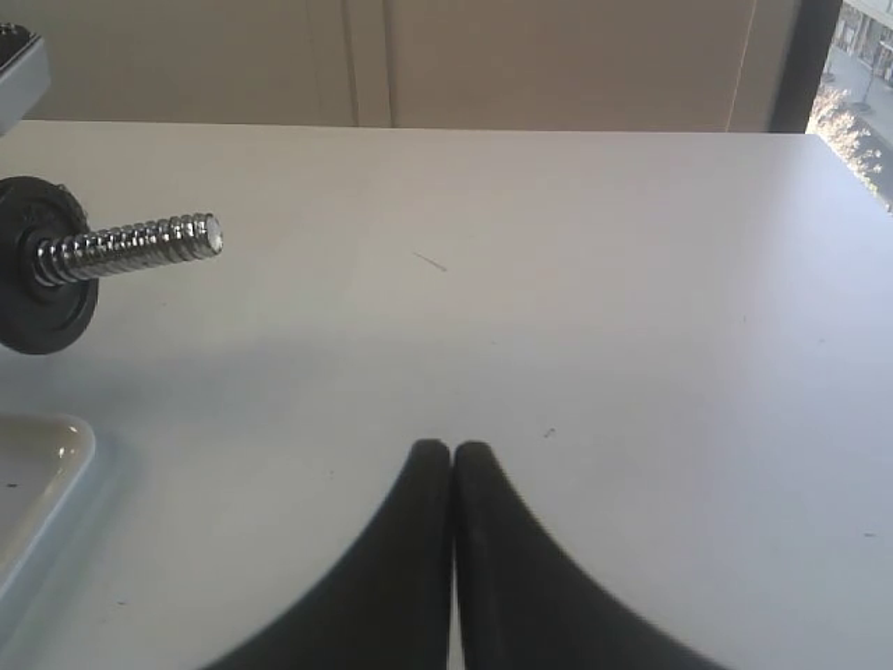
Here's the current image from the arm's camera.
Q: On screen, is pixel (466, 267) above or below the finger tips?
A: above
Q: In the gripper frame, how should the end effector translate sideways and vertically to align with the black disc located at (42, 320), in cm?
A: left: 18.6, down: 4.5
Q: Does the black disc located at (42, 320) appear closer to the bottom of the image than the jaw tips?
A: no
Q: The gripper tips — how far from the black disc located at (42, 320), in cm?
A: 27.7
